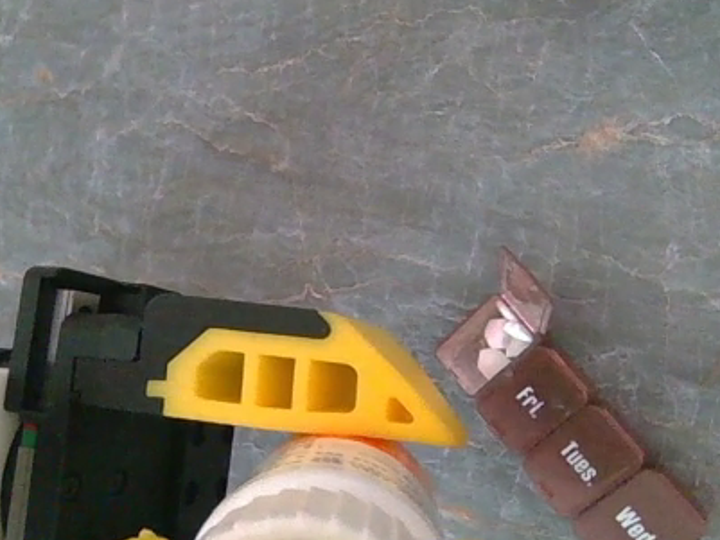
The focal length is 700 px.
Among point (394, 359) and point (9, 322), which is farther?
point (9, 322)

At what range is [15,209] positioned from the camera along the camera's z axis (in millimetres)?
493

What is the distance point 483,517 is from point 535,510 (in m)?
0.024

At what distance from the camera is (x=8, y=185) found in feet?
1.634

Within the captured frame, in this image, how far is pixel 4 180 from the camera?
501mm

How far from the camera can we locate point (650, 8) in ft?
0.913

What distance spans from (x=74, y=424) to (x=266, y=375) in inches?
1.74

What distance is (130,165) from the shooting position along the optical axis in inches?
16.89

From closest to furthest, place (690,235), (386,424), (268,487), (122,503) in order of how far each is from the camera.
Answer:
(268,487)
(386,424)
(122,503)
(690,235)

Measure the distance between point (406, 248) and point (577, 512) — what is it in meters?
0.134

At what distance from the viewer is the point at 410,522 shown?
9.6 cm

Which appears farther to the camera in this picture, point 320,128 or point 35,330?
point 320,128

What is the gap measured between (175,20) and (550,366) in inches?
11.64

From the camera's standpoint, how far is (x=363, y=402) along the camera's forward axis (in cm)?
14.2

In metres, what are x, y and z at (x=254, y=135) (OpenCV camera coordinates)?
(-0.057, -0.072, 0.378)

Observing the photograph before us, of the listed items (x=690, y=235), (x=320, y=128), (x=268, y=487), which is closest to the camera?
(x=268, y=487)

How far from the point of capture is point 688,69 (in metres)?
0.270

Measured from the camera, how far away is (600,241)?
28.3 cm

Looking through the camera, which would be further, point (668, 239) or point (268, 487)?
point (668, 239)

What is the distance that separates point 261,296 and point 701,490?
220 millimetres

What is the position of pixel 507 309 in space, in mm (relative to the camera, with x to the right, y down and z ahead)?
(58, 16, 282)

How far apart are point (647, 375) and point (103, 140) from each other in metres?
0.345

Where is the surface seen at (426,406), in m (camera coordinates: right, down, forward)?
(0.013, 0.028, 0.142)
